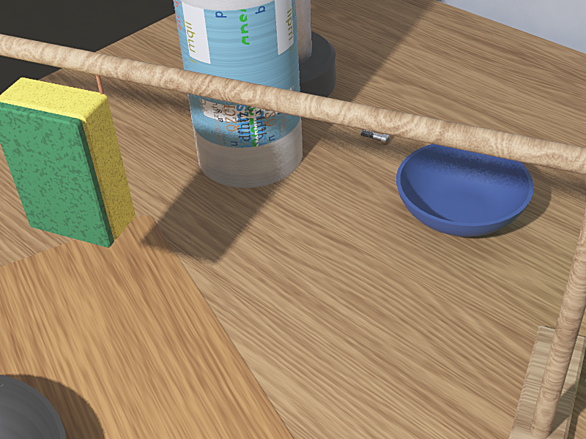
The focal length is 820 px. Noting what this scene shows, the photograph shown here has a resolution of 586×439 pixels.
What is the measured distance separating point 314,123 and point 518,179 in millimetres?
191

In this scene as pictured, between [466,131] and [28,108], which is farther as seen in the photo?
[28,108]

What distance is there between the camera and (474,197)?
0.626 metres

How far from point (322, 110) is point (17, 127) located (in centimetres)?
16.7

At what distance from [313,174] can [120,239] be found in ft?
0.532

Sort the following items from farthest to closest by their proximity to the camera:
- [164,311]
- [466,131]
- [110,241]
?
1. [164,311]
2. [110,241]
3. [466,131]

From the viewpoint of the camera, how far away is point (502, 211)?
609mm

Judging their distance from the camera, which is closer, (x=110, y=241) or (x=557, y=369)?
(x=557, y=369)

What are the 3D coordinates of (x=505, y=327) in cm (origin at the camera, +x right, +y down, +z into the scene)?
(13.9, 7.1, 53.4)

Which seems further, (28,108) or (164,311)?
(164,311)

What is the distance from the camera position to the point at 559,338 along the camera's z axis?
0.403m

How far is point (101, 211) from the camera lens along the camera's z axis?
44.8 cm

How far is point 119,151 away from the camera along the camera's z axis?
451 mm

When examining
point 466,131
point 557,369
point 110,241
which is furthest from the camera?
point 110,241

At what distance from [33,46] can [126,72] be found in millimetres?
57

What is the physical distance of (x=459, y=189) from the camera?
63.4 centimetres

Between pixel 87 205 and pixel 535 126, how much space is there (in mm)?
411

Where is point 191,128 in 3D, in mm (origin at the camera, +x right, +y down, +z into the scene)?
(-89, -80, 719)

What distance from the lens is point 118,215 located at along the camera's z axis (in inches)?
18.31

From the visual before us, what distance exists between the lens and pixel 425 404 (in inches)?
19.38

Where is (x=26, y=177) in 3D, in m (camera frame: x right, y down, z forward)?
(-0.147, -0.023, 0.452)

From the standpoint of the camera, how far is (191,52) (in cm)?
58.7
